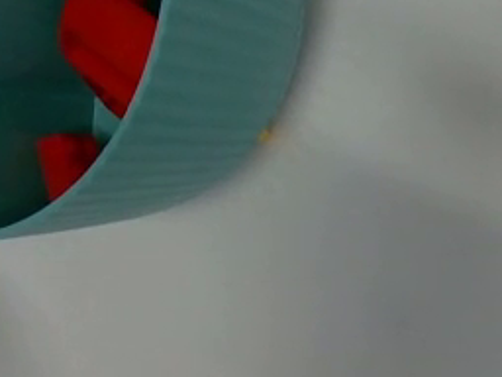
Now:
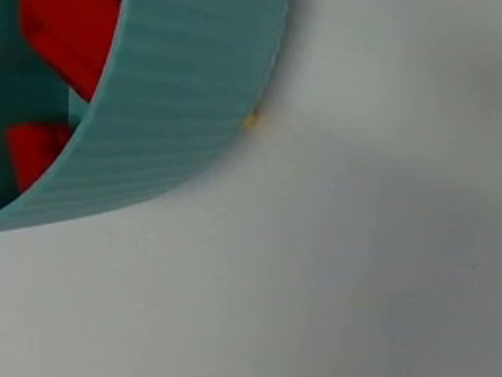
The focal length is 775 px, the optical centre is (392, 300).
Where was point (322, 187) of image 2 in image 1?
[332, 198]
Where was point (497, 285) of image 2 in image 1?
[498, 290]
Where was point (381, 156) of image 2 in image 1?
[389, 168]
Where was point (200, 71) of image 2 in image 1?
[224, 85]
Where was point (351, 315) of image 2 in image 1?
[359, 319]
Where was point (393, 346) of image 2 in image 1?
[399, 349]
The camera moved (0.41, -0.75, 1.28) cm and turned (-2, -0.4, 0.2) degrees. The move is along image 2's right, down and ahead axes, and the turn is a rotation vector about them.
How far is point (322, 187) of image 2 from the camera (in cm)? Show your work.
Same point in image 1: (332, 198)
Lens distortion: small
Corrected for the turn = (332, 198) rotated by (2, 0.4, -0.2) degrees = (337, 171)
Disparity in y = 171 - 187 = -16 px
Pixels from centre = 171 - 300 = -129 px
Depth = (focal length * move down - pixels from centre * move ahead) / disparity = (775 * (-0.75) - (-129) * 1.28) / (-16) = (-581.25 - (-165.12)) / (-16) = -416.13 / (-16) = 26.0 cm
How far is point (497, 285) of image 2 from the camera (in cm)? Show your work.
Same point in image 1: (498, 290)
Lens distortion: small
Corrected for the turn = (498, 290) rotated by (2, 0.4, -0.2) degrees = (504, 263)
Disparity in y = 263 - 285 = -22 px
Pixels from centre = 263 - 300 = -37 px
Depth = (focal length * move down - pixels from centre * move ahead) / disparity = (775 * (-0.75) - (-37) * 1.28) / (-22) = (-581.25 - (-47.36)) / (-22) = -533.89 / (-22) = 24.3 cm
